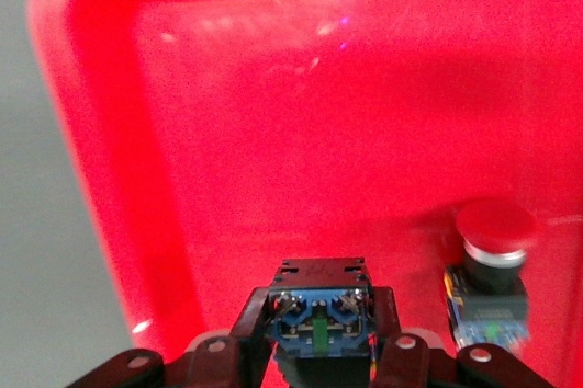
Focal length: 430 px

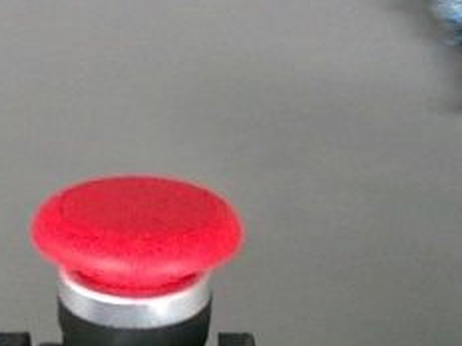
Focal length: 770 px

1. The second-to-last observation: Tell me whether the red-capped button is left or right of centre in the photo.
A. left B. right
B.
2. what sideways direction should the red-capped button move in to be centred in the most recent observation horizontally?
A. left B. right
B.
